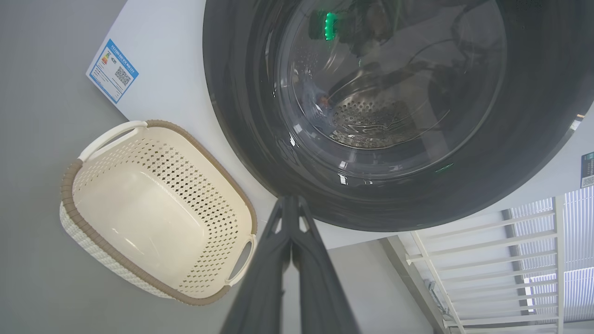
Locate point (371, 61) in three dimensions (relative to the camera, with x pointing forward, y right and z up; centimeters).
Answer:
(31.2, 10.2, 13.9)

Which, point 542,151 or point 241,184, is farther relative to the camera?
point 241,184

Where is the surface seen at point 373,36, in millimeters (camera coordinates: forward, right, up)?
(295, 100, 164)

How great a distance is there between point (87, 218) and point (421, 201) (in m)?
0.54

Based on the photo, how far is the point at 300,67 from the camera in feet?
1.10

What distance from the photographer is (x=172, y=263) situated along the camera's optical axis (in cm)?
44.2

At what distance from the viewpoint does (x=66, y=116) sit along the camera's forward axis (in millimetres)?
378

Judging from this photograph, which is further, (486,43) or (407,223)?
(407,223)

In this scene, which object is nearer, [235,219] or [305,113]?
[305,113]

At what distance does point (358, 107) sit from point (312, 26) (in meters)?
0.13

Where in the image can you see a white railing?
[487, 259]

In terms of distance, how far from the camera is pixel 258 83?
325mm

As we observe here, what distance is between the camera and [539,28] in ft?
0.70

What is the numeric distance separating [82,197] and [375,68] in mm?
498

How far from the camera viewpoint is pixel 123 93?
1.358ft

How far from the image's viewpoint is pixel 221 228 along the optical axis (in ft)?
1.66

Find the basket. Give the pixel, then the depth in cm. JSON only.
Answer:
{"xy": [138, 208], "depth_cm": 43.3}

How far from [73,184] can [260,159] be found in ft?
0.79

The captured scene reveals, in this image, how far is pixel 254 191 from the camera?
47.4 centimetres
